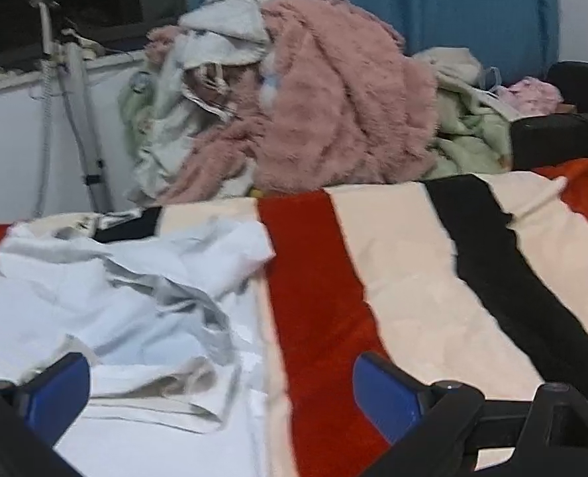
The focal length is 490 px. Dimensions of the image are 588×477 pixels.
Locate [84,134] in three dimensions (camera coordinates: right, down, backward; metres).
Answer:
(-0.598, -0.304, -1.306)

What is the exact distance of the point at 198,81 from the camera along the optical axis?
1108mm

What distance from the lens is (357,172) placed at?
3.622ft

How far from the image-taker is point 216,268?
0.45 m

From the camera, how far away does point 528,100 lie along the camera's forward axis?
4.353 ft

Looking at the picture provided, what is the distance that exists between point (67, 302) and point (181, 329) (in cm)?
11.5

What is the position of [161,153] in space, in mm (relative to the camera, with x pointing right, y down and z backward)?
(-330, -218, -1199)

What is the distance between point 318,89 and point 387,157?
0.23 m

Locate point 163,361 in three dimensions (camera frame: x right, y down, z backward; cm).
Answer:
(-9.1, 8.8, -33.3)

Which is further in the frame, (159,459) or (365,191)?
(365,191)

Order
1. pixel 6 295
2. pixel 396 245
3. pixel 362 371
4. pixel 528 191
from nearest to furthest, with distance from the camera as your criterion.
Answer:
pixel 362 371 < pixel 6 295 < pixel 396 245 < pixel 528 191

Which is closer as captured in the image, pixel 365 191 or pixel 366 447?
pixel 366 447

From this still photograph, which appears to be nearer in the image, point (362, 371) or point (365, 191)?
point (362, 371)

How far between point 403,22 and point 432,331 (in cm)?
150.0

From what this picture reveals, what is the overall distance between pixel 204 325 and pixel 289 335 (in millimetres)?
68

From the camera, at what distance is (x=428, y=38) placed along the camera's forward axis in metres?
1.63

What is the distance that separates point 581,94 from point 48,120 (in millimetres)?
1790

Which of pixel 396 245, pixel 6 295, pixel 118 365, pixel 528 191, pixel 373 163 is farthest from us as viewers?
pixel 373 163

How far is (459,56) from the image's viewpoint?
4.937 ft

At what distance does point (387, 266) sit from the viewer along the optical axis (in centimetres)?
48.2

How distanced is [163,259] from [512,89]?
1374 millimetres

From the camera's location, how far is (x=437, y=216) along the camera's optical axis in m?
0.56

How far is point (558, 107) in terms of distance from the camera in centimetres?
141.8
